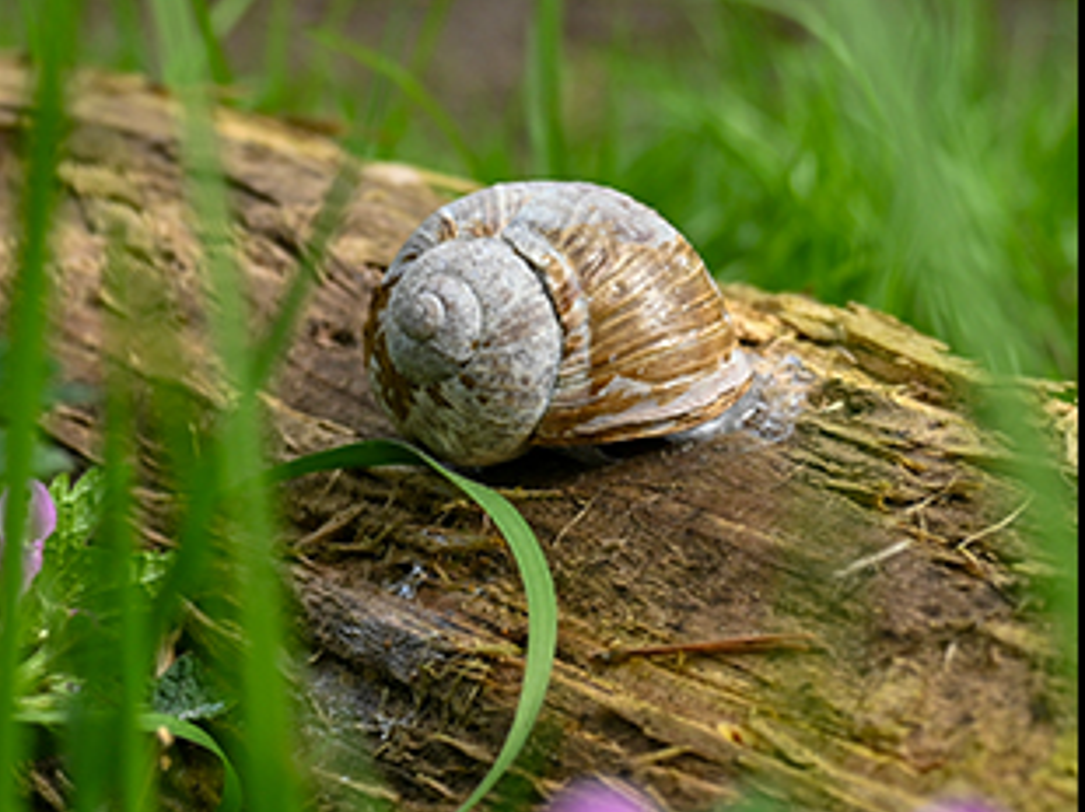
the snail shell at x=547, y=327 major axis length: 4.2 centimetres
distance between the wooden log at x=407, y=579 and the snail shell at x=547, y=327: 3.3 centimetres
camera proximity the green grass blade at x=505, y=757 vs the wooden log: The green grass blade
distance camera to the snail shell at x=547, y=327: 26.2 centimetres
